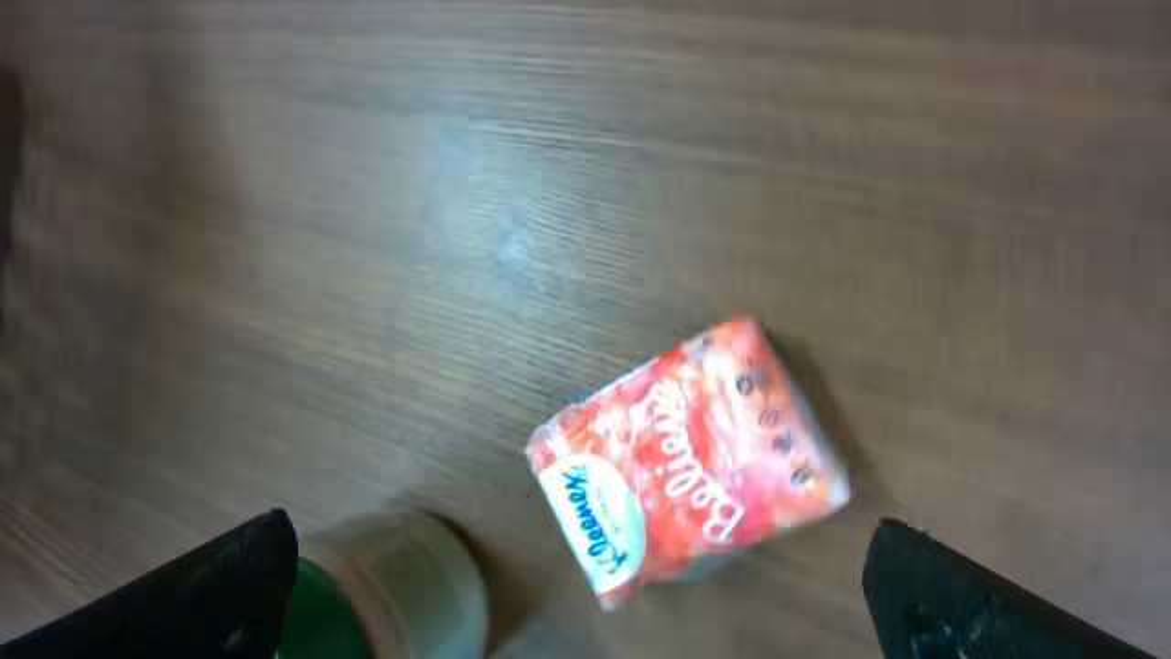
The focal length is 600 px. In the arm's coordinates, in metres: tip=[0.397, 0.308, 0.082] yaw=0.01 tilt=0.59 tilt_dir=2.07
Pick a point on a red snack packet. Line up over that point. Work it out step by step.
Red snack packet: pixel (688, 456)
Spot straight below the gripper: (652, 482)
Error right in the picture: about 0.009 m
Error up in the picture: about 0.007 m
Picture right, in the arm's axes = (cos(yaw), sin(yaw)) = (cos(0.01), sin(0.01)) = (1.000, 0.010)
Picture up, in the arm's axes = (-sin(yaw), cos(yaw)) = (-0.010, 1.000)
Move = error right * picture right + error up * picture up = 0.009 * (1.000, 0.010) + 0.007 * (-0.010, 1.000) = (0.009, 0.007) m
Target = tip + move = (0.397, 0.308) + (0.009, 0.007) = (0.406, 0.315) m
Length of the move = sqrt(0.009^2 + 0.007^2) = 0.011 m
Lined up already (within 0.02 m)? 0.011 < 0.02, so yes
